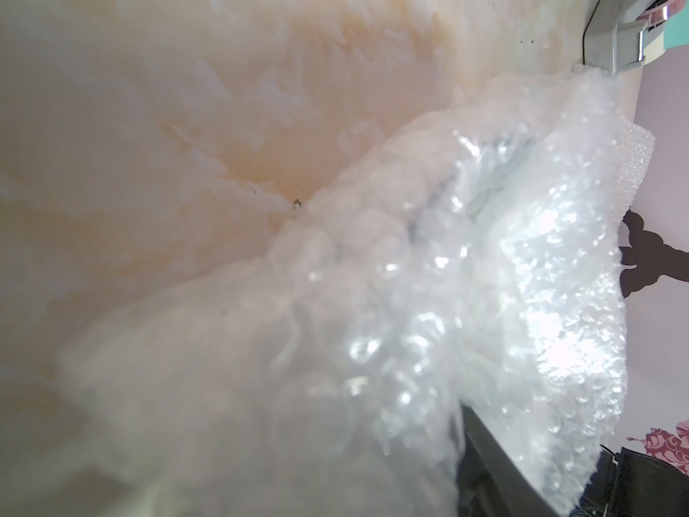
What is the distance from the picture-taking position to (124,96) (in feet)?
0.23

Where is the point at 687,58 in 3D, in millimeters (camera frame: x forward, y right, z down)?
(435, 576, -314)

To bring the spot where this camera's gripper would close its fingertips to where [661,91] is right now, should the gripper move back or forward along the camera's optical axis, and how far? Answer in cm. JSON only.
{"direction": "forward", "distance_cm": 36.8}

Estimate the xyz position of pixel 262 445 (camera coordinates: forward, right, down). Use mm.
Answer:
(60, -16, 35)

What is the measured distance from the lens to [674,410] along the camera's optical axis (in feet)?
1.69

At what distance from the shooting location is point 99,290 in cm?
7.3

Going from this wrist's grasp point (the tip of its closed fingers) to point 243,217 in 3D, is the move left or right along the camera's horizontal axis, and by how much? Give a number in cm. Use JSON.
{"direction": "left", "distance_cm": 3.7}

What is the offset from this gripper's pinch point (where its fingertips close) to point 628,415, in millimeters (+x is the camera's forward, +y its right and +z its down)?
(472, 584, 258)

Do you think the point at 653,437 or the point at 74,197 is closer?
the point at 74,197

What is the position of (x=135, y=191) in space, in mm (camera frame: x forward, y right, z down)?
(73, -50, -15)

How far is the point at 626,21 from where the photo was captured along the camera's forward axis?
242 millimetres

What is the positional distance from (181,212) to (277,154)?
3.2 centimetres

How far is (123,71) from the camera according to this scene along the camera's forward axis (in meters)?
0.07

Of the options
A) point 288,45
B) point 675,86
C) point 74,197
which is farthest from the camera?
point 675,86

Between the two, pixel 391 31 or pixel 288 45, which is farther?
pixel 391 31

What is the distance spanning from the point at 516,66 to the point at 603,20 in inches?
6.72

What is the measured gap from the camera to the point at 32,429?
7.0 cm

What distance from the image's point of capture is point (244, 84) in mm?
84

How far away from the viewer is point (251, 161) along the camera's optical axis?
88 mm

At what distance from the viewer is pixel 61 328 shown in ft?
0.23

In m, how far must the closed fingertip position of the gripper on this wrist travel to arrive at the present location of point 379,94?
0.11

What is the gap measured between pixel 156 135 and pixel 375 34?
85 mm

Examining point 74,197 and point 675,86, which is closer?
point 74,197

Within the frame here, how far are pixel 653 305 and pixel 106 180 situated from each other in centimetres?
81.5

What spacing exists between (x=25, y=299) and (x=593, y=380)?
181mm

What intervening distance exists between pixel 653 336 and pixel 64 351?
829 millimetres

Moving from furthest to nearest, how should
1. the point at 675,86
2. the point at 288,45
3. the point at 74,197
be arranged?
the point at 675,86, the point at 288,45, the point at 74,197
